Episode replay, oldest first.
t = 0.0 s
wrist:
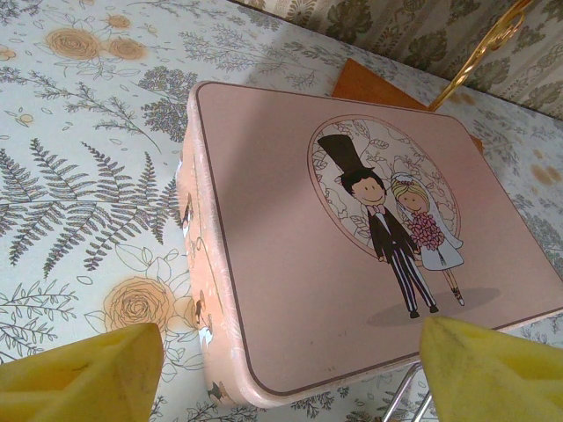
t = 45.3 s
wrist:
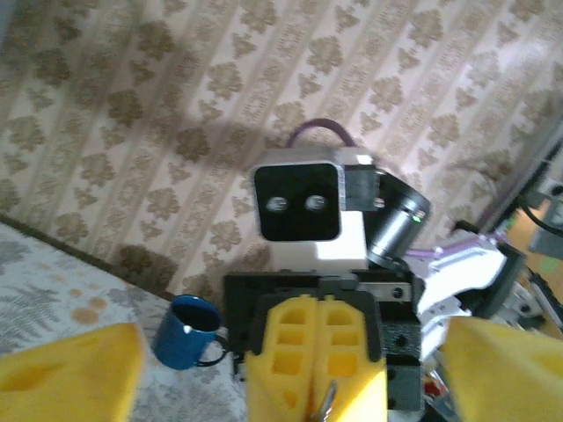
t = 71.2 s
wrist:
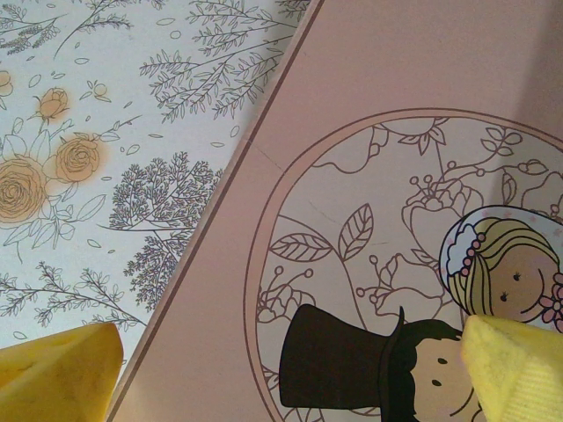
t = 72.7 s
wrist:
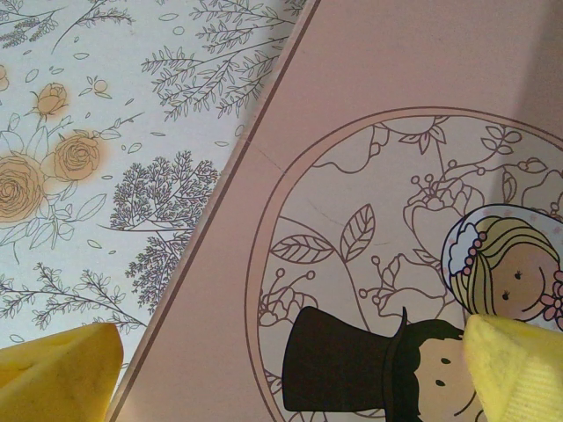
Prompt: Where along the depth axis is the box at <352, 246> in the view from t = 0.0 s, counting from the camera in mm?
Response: Close to 184 millimeters.

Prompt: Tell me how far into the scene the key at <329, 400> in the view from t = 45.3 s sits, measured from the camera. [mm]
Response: It's roughly 106 millimeters from the lens.

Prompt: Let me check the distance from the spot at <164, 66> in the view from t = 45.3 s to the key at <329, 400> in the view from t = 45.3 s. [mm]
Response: The distance is about 661 millimeters.

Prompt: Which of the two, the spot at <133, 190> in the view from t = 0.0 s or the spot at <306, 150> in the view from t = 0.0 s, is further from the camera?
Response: My answer is the spot at <133, 190> in the view from t = 0.0 s.

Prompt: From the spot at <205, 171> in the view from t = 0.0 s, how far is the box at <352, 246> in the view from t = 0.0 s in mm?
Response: It's about 86 millimeters.

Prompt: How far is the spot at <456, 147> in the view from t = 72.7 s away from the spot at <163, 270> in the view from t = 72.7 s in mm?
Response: It comes to 150 millimeters.

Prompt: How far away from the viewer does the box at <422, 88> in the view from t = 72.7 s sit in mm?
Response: Approximately 103 millimeters.

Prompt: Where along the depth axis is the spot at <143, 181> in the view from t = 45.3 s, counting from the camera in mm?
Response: Maybe 678 millimeters.

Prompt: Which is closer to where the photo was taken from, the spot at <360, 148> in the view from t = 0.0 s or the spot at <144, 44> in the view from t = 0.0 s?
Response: The spot at <360, 148> in the view from t = 0.0 s is closer.

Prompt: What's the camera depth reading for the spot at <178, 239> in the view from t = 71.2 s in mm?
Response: 188 millimeters or so.

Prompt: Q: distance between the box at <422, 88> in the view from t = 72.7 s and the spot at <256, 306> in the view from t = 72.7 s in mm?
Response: Roughly 81 millimeters.

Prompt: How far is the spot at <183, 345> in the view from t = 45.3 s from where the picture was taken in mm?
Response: Roughly 515 millimeters.

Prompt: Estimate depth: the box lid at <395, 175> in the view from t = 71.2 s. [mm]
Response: Maybe 101 millimeters.

